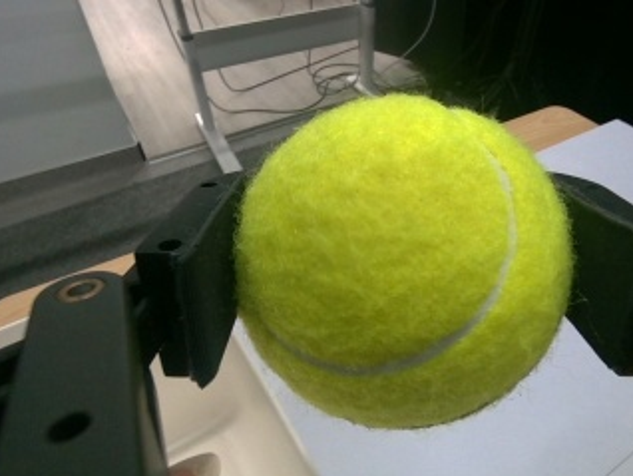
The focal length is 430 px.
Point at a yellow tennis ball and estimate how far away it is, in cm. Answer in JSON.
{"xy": [403, 253], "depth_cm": 7.3}
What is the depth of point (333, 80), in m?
2.171
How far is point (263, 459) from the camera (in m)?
0.286
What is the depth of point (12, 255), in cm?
131.9
